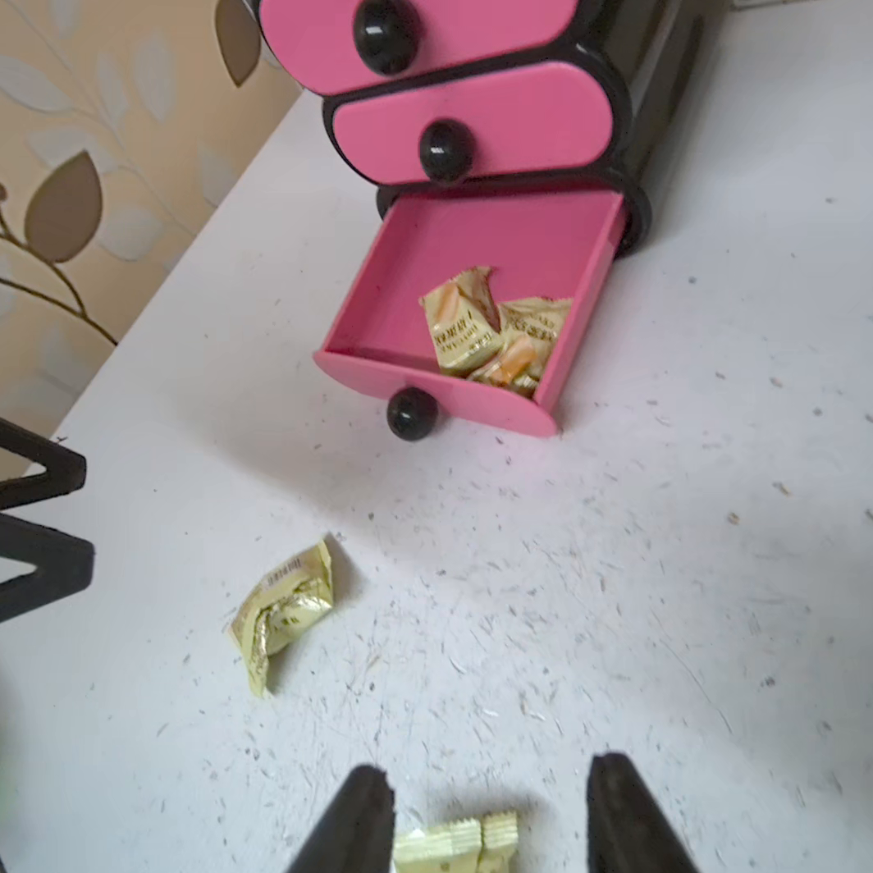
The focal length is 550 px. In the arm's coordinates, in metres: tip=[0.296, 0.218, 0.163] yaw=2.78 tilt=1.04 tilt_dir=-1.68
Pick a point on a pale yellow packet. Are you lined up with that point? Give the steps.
Pale yellow packet: at (288, 603)
Going straight down, the gripper lands at: (633, 813)
Offset right in the image ≈ -0.176 m
Offset up in the image ≈ 0.095 m
Image right, in the arm's axes = (cos(yaw), sin(yaw)) = (cos(2.78), sin(2.78)) = (-0.935, 0.354)
Image up, in the arm's axes = (-sin(yaw), cos(yaw)) = (-0.354, -0.935)
Move = offset right × image right + offset up × image up = -0.176 × (-0.935, 0.354) + 0.095 × (-0.354, -0.935) = (0.131, -0.151) m
Goal = tip + move = (0.296, 0.218) + (0.131, -0.151) = (0.427, 0.067) m
Length of the move = √(0.131² + (-0.151)²) = 0.200 m
Lined up (within 0.02 m)? 0.200 ≥ 0.02, so no
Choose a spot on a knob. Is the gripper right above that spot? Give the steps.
Knob: at (392, 46)
Going straight down, the gripper lands at: (633, 813)
Offset right in the image ≈ -0.053 m
Offset up in the image ≈ 0.304 m
Image right, in the arm's axes = (cos(yaw), sin(yaw)) = (cos(2.78), sin(2.78)) = (-0.935, 0.354)
Image up, in the arm's axes = (-sin(yaw), cos(yaw)) = (-0.354, -0.935)
Move = offset right × image right + offset up × image up = -0.053 × (-0.935, 0.354) + 0.304 × (-0.354, -0.935) = (-0.058, -0.303) m
Goal = tip + move = (0.296, 0.218) + (-0.058, -0.303) = (0.238, -0.085) m
Length of the move = √((-0.058)² + (-0.303)²) = 0.309 m
Lined up (within 0.02 m)? 0.309 ≥ 0.02, so no
